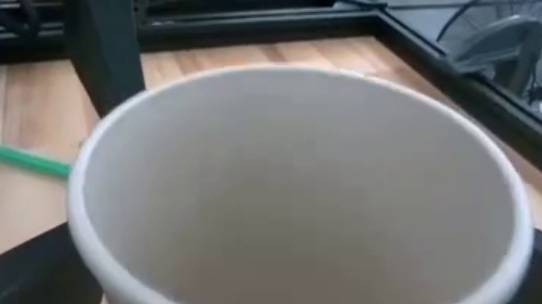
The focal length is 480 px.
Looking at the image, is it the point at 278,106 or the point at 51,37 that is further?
the point at 51,37

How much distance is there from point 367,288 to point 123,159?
0.246ft

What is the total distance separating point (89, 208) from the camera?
78mm

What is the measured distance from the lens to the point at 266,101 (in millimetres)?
124

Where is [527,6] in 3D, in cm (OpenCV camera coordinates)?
(85.1, -48.4, 164.2)

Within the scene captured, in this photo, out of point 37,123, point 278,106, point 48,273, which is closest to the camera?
point 48,273

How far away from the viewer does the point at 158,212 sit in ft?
0.379

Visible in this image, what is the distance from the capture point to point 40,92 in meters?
0.294

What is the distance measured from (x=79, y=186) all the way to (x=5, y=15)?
0.302 meters

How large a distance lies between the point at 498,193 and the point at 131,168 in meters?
0.073

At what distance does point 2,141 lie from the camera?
252 millimetres

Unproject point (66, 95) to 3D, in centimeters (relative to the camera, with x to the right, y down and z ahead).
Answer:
(-12.9, -3.5, 29.4)

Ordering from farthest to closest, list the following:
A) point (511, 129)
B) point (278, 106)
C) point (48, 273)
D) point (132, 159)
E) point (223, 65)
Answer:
point (223, 65) > point (511, 129) > point (278, 106) > point (132, 159) > point (48, 273)

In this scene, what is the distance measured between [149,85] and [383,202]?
22.7cm

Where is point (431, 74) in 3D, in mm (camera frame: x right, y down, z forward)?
(117, -57, 360)

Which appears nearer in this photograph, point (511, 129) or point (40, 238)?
point (40, 238)

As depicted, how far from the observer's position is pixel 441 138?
0.111 meters

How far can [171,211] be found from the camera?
0.120m

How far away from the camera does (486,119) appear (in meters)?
0.322

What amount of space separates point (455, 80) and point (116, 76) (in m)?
0.278

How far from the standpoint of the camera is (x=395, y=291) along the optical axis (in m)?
0.124

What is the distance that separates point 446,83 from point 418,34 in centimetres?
5.8
